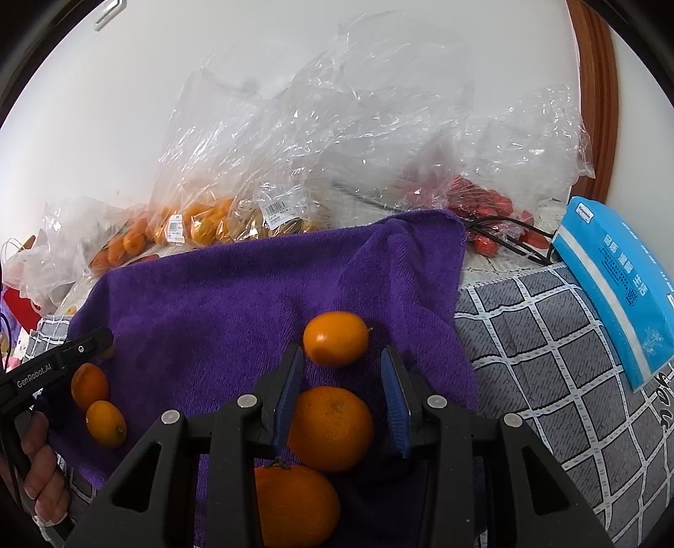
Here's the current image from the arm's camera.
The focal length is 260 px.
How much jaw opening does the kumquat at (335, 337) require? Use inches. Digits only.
1.4
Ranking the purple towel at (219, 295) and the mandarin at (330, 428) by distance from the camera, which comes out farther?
purple towel
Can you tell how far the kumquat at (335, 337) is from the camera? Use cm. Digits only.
13.0
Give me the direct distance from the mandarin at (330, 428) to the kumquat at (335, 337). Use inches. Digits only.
1.9
